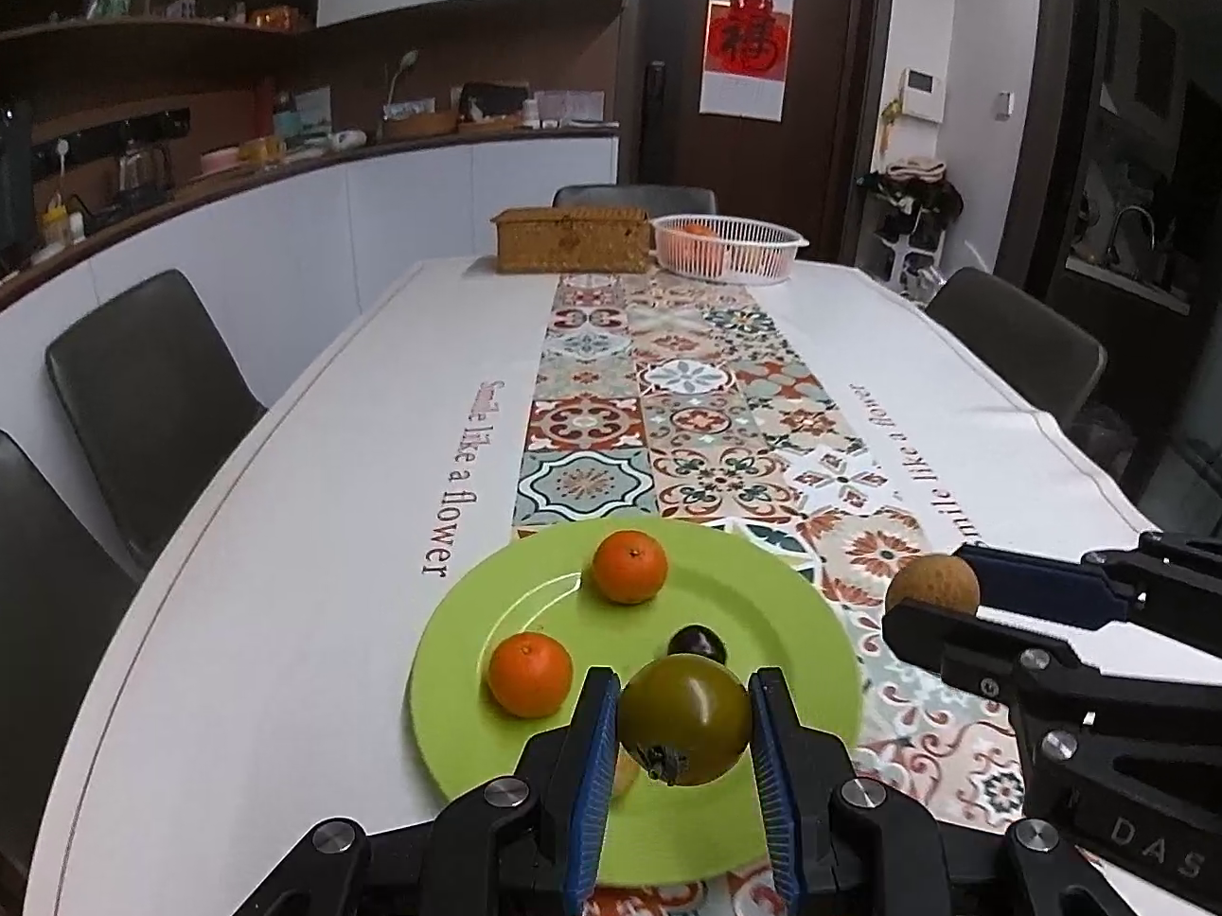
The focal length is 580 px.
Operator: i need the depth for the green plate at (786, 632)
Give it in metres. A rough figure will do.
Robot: 0.30 metres
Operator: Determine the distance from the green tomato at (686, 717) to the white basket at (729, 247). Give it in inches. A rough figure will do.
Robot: 34 inches
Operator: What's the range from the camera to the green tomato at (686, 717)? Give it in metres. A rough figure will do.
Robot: 0.11 metres
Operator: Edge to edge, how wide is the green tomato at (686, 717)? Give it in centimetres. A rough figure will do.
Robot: 3 centimetres
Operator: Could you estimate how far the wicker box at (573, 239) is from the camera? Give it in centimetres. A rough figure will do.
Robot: 84 centimetres
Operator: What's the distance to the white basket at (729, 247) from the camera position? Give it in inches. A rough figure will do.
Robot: 33 inches
